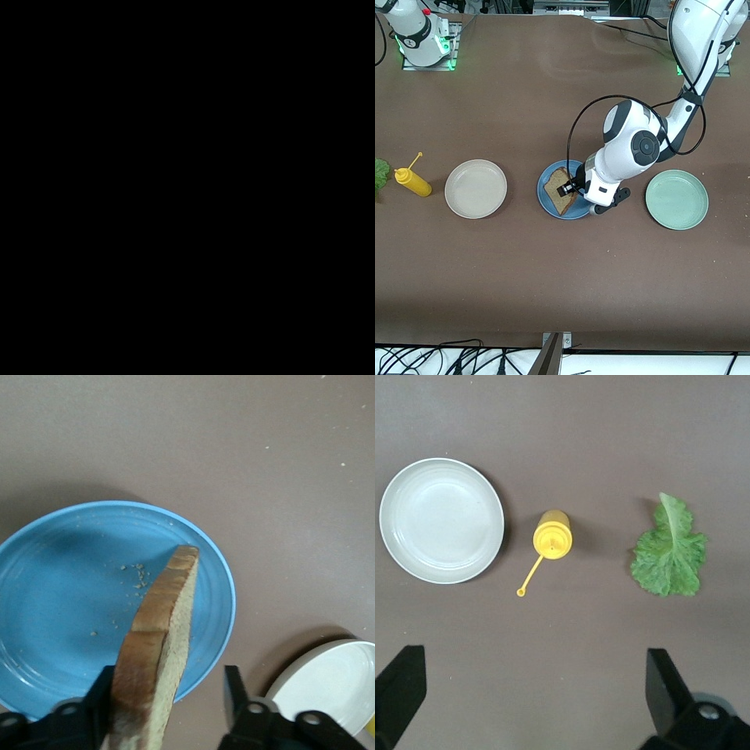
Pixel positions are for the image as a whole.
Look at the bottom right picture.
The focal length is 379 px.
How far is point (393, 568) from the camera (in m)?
0.628
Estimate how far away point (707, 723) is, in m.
0.099
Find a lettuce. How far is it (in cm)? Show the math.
Location: (670, 552)
Opposite edges: (661, 596), (680, 499)
Apparent size = √((680 - 661)² + (596 - 499)²) = 99 px
Real size ≈ 15.6 cm
Distance from the camera = focal length · real size / apparent size = 379 · 15.6 / 99 = 59.7 cm
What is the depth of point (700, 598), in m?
0.608
